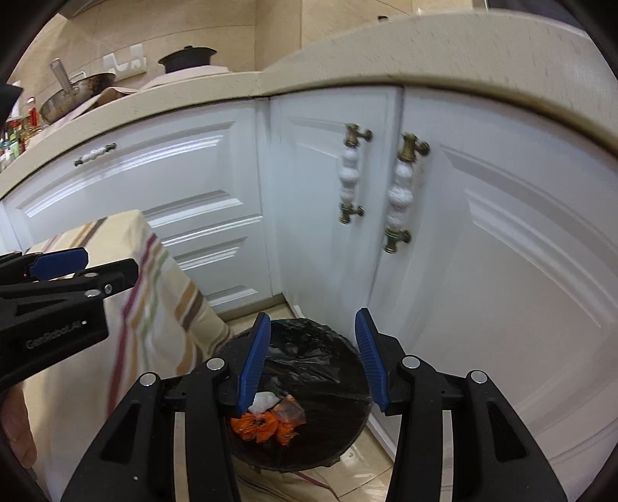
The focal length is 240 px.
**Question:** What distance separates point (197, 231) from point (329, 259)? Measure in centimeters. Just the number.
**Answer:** 37.2

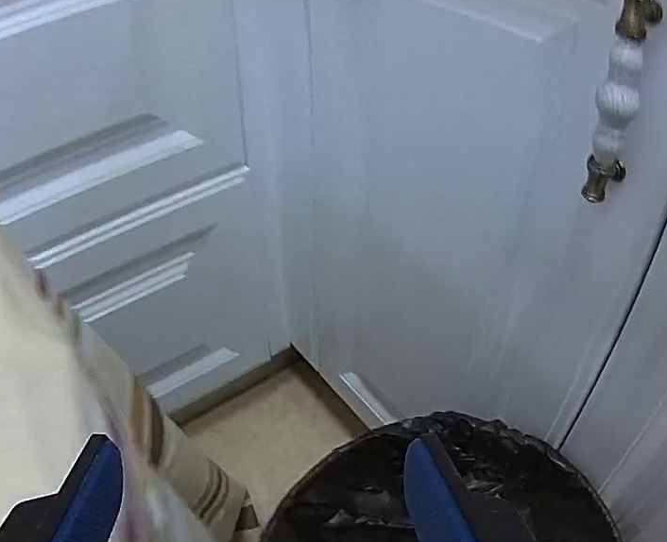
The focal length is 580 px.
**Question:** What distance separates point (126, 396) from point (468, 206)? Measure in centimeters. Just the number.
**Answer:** 28.2

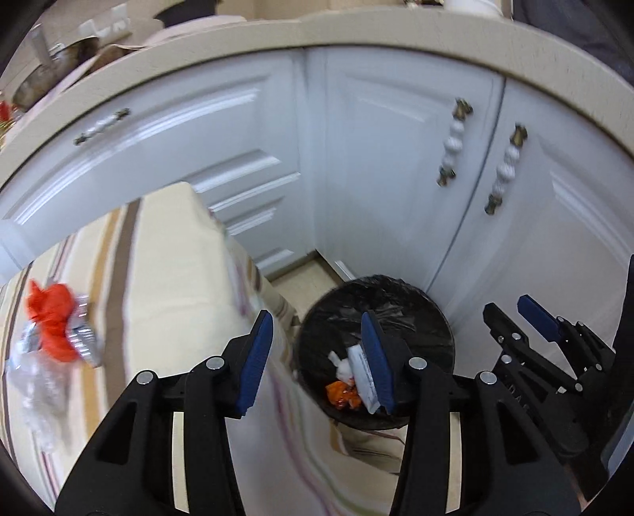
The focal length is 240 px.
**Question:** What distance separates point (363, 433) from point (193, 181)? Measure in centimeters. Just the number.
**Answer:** 74.3

